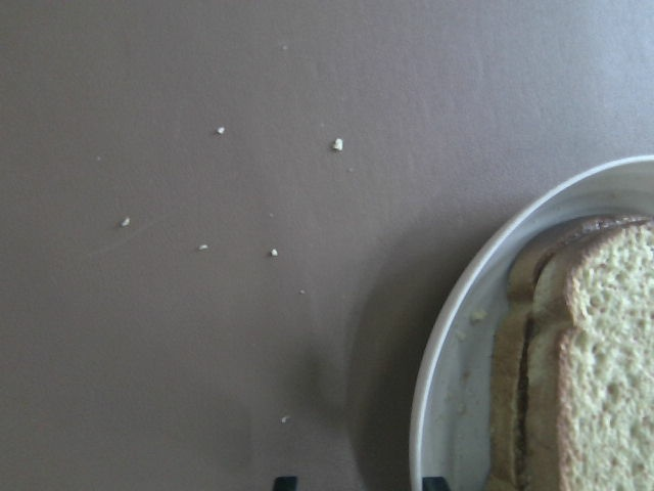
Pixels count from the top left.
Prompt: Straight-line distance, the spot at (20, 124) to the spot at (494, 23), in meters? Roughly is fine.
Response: ~0.17 m.

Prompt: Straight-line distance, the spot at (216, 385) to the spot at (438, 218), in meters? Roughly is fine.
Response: ~0.10 m.

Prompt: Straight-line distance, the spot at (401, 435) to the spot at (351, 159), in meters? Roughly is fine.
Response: ~0.11 m.

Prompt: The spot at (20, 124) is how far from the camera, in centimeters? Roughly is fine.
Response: ~14 cm.

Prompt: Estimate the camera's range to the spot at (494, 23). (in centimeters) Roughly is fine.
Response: ~18 cm.

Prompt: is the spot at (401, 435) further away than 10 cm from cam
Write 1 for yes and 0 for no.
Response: 1

